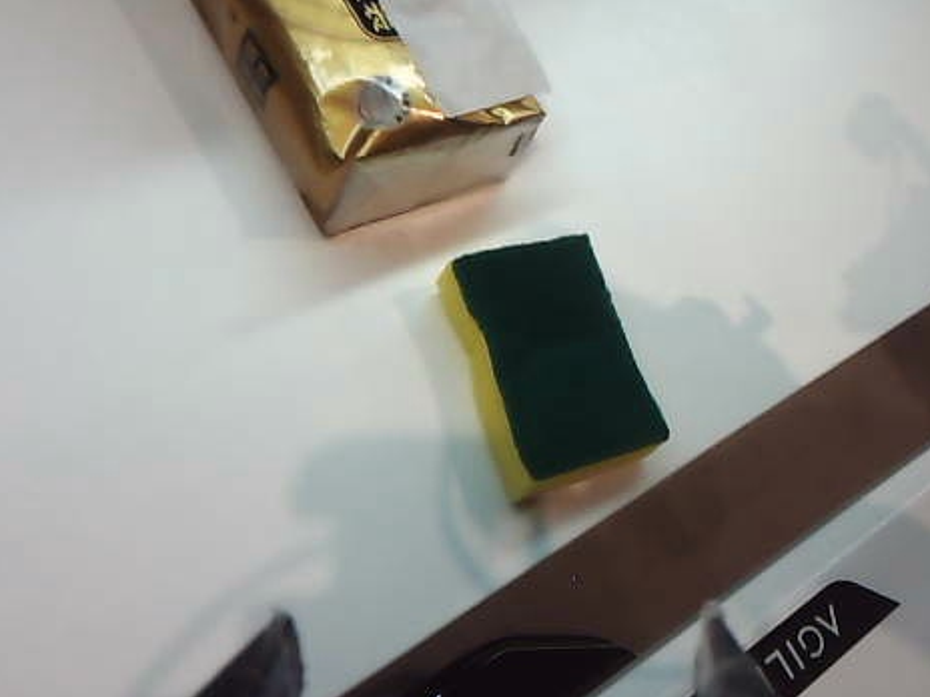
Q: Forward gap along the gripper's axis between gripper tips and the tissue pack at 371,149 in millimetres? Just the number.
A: 275
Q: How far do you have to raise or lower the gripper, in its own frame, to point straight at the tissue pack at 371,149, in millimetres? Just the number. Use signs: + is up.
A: -47
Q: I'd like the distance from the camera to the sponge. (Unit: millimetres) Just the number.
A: 377
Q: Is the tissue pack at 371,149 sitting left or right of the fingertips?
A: left
